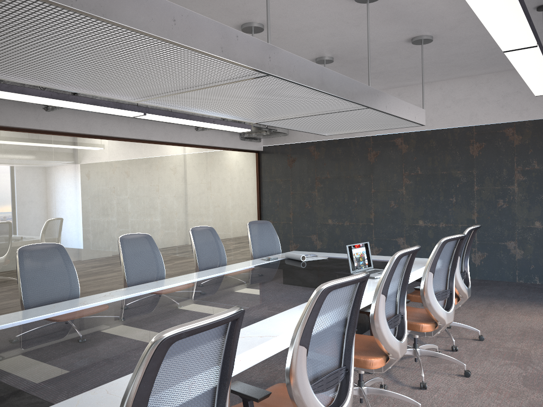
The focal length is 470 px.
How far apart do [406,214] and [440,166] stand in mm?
1029

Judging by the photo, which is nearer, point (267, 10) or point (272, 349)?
point (272, 349)

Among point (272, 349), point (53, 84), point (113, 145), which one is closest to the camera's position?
point (272, 349)

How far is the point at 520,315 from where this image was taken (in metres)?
5.57

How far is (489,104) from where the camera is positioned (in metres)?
7.59

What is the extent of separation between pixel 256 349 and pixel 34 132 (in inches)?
202

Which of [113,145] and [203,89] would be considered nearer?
[203,89]

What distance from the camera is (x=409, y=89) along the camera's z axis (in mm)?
8334

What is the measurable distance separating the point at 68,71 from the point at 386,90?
6697 mm

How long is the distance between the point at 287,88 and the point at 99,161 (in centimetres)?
436

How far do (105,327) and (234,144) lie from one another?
6.83m

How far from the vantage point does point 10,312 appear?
19.4 ft

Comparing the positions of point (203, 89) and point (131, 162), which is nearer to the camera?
point (203, 89)

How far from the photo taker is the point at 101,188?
701 cm

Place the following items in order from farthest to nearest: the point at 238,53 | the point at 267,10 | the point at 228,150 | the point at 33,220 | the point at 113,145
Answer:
the point at 228,150 → the point at 113,145 → the point at 33,220 → the point at 267,10 → the point at 238,53

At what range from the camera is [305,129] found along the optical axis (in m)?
5.93

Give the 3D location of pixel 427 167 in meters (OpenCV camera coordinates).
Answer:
(2.72, -0.63, 8.19)

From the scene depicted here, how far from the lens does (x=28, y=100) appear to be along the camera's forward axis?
14.4 ft

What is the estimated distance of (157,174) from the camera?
7.91 metres

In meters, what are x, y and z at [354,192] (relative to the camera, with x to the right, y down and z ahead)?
(1.59, -0.22, 9.00)

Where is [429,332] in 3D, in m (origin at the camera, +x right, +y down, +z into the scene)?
(1.28, 1.04, 3.82)

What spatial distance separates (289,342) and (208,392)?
101cm

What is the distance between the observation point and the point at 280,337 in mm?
2563
